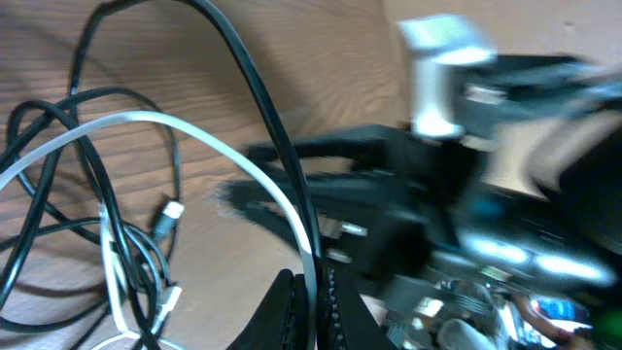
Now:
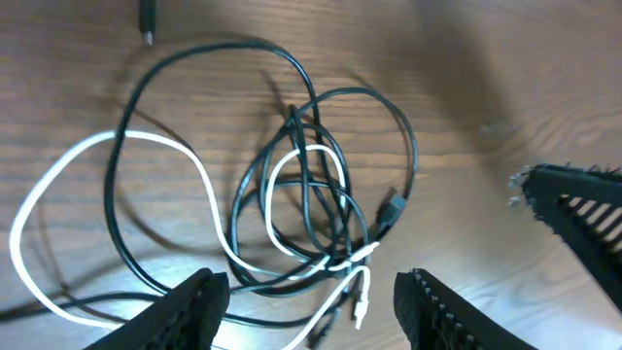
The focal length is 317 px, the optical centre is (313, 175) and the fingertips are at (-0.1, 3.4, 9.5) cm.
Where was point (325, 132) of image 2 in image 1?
[91, 157]
